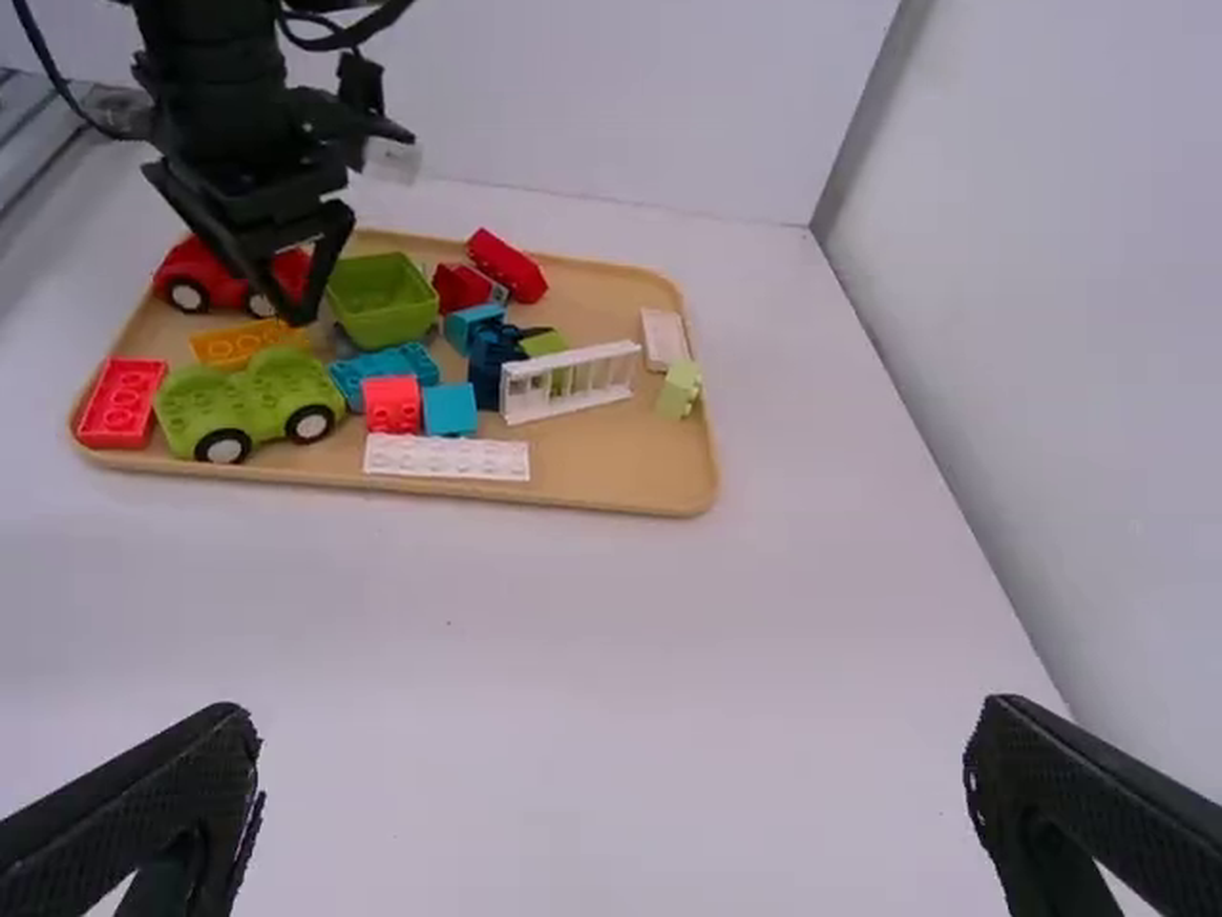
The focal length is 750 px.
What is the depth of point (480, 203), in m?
0.687
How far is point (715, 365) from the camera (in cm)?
58.5
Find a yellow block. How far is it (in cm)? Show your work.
Location: (226, 348)
Edge pixels: (194, 356), (304, 332)
Span in pixels = sqrt((304 - 194)^2 + (356 - 332)^2) = 113 px
Actual span ≈ 6.5 cm
Distance = focal length * actual span / span in pixels = 750 * 6.5 / 113 = 43.1 cm
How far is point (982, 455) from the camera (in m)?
0.549
